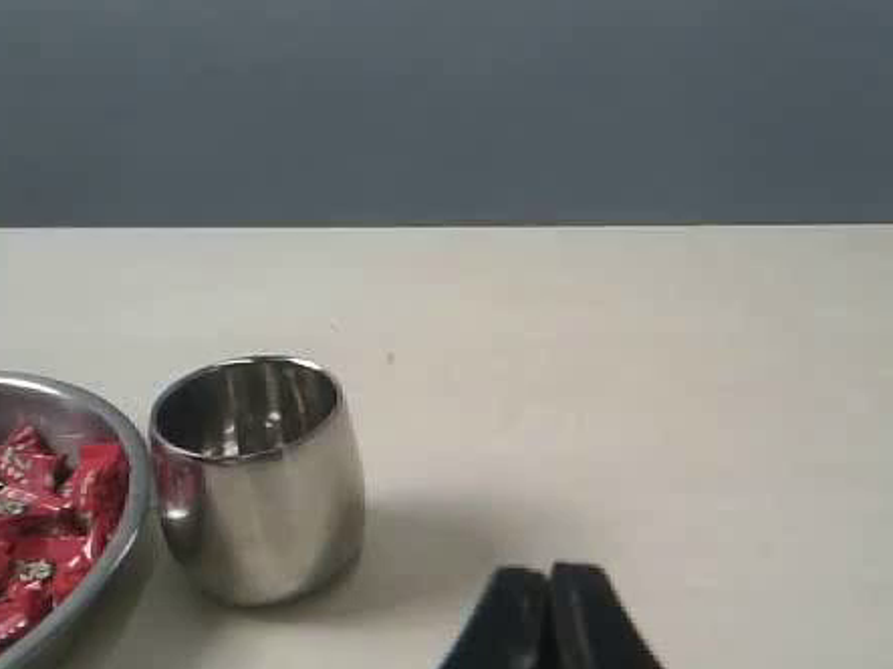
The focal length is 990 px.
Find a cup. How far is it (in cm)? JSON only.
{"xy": [261, 478], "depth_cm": 33.5}
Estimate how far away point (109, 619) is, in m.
0.368
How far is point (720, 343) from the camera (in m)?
0.550
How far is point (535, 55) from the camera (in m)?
0.889
